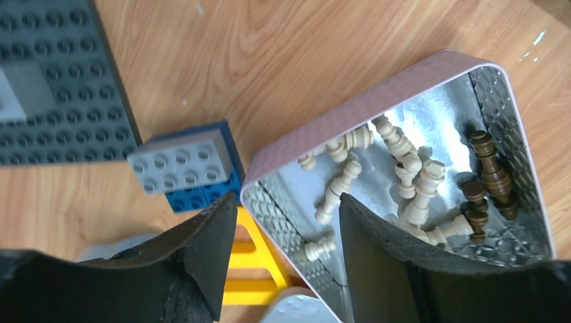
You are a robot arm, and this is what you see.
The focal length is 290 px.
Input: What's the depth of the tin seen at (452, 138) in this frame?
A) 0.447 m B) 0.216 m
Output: B
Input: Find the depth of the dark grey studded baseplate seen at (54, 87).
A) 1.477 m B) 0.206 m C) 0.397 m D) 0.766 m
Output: B
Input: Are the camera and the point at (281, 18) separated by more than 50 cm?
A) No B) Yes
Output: A
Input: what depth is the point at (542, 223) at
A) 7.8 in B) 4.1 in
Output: A
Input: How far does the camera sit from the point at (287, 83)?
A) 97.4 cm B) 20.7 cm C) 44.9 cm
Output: B
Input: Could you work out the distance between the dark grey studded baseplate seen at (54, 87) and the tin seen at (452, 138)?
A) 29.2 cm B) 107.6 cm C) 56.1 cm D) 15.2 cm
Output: A
